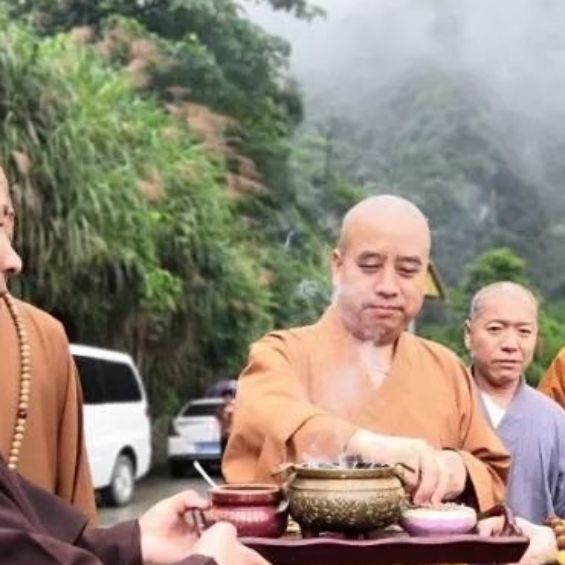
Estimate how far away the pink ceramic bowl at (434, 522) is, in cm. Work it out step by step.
Edges: (400, 523), (477, 518)
True size ≈ 16.7 cm
Size in pixels = √((477 - 400)² + (523 - 518)²) = 77 px
Focal length ≈ 980 px
Distance from the camera = focal length × true size / size in pixels = 980 × 16.7 / 77 = 212.5 cm
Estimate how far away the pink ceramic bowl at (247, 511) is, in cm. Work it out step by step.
Edges: (206, 514), (287, 514)
True size ≈ 17.8 cm
Size in pixels = 287 - 206 = 81 px
Distance from the camera = focal length × true size / size in pixels = 980 × 17.8 / 81 = 215.4 cm
